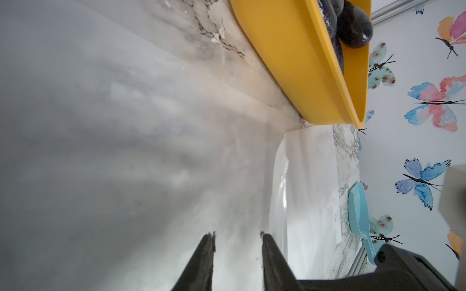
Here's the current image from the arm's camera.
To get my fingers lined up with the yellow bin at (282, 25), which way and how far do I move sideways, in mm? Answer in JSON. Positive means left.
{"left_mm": -39}
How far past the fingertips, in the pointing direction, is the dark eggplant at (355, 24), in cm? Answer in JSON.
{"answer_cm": 25.4}
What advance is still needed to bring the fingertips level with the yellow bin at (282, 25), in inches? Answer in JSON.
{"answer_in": 3.9}
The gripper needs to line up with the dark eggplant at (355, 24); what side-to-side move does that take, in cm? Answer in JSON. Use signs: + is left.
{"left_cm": -19.2}
